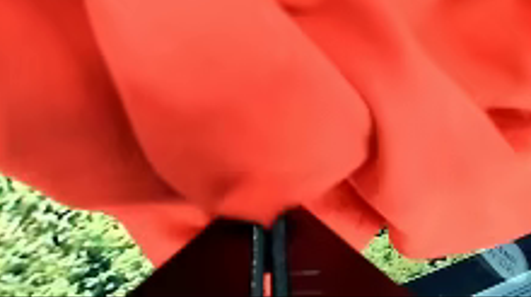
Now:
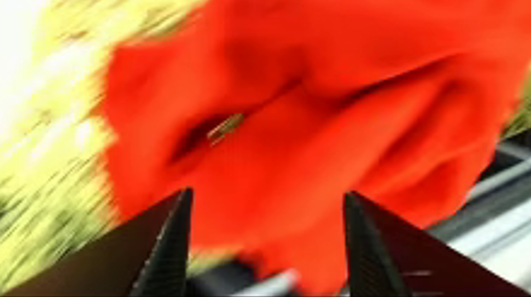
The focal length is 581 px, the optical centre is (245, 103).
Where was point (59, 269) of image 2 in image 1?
on the gripper
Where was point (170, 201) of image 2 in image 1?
on the gripper
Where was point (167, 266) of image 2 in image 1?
on the gripper
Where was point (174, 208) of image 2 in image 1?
on the gripper
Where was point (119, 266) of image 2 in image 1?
on the gripper
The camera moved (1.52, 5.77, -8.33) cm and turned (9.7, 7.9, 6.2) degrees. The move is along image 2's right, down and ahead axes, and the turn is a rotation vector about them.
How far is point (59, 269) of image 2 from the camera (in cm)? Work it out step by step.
Same point in image 1: it moves with the camera, so can't triangulate
Estimated depth ~ 10.5 cm
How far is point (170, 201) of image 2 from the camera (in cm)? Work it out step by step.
Same point in image 1: it moves with the camera, so can't triangulate
Estimated depth ~ 14.4 cm
